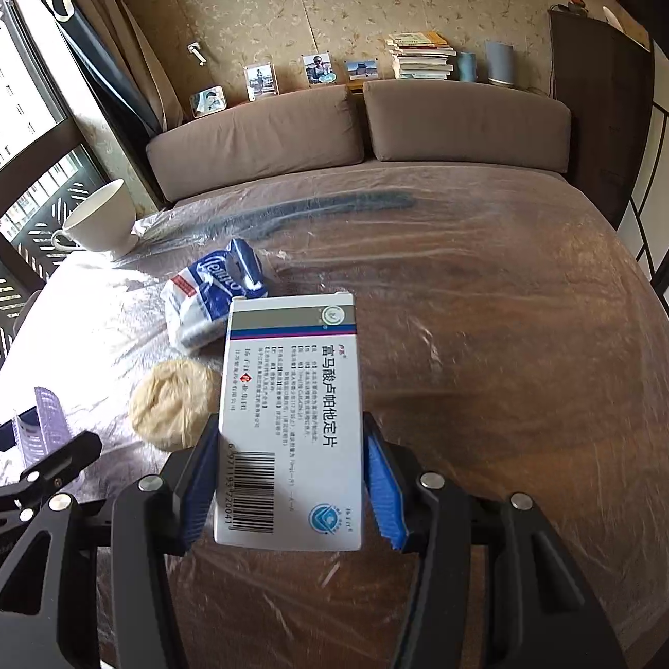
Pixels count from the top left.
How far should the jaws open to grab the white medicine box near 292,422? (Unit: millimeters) 49
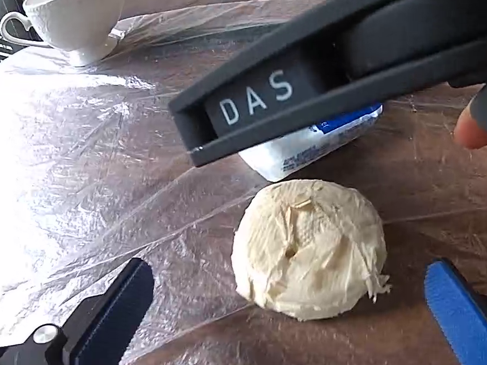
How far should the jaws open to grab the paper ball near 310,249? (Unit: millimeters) 55
